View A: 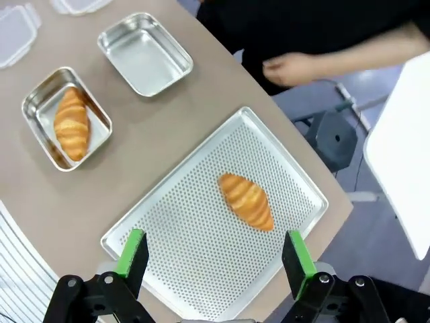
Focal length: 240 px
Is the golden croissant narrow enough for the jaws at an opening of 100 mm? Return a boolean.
true

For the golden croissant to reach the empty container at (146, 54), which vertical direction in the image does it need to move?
up

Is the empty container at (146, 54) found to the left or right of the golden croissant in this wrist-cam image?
left

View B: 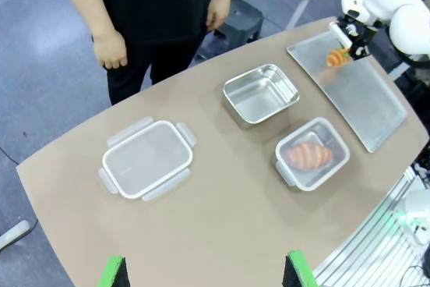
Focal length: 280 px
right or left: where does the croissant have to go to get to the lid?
left

